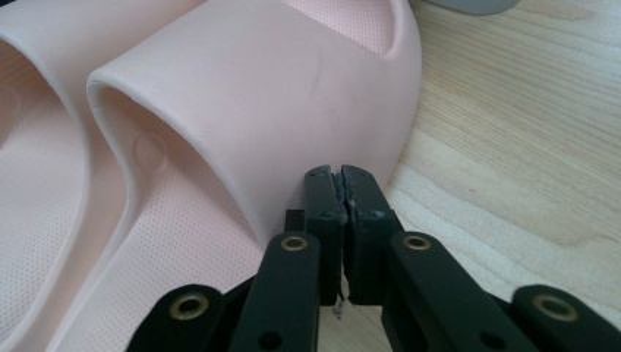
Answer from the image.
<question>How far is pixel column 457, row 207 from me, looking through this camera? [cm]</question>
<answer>Its depth is about 13.9 cm.</answer>
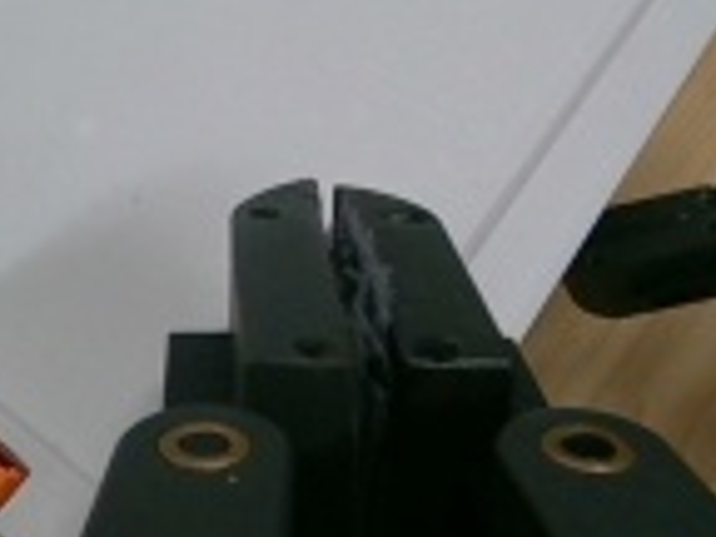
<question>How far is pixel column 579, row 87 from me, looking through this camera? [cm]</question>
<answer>Its depth is about 14.1 cm.</answer>
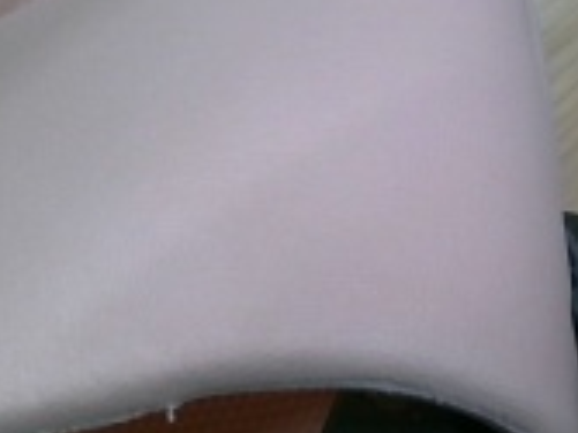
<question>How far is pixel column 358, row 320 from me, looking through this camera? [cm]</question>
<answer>Its depth is about 6.9 cm.</answer>
